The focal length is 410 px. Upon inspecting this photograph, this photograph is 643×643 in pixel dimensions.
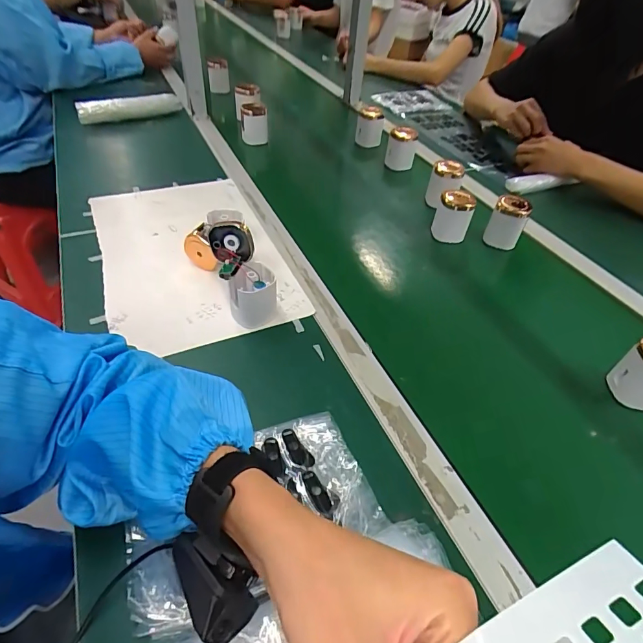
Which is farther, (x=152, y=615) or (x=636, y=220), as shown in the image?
(x=636, y=220)

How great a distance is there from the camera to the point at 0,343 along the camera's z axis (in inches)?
10.65

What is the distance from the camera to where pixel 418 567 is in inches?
7.74

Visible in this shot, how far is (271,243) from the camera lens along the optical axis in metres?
0.663

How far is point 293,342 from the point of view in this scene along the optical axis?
0.530 m

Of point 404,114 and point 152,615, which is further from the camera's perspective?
point 404,114

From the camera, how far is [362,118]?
923mm

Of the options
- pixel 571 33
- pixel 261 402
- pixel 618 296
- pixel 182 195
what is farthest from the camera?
pixel 571 33

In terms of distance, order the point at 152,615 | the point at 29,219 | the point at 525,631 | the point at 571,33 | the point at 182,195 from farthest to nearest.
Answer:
1. the point at 29,219
2. the point at 571,33
3. the point at 182,195
4. the point at 152,615
5. the point at 525,631

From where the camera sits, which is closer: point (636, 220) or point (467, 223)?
point (467, 223)

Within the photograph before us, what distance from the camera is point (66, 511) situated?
0.994 feet

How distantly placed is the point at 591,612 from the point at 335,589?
0.359 ft

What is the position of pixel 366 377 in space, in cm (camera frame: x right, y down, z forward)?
(5.4, 6.7, 49.0)

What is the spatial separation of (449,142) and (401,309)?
52.8cm

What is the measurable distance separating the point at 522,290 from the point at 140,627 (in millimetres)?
671

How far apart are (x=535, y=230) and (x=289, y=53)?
145.6cm

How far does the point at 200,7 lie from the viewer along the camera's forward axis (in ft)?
7.453

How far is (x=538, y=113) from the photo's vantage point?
0.823 m

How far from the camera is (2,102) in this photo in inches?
42.02

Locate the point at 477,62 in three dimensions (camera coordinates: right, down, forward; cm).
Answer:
(53.3, -88.5, 138.6)

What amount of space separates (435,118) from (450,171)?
0.459m

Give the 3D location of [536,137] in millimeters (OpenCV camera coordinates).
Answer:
(452, -386, 854)

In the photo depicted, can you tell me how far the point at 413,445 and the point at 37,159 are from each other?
1287mm
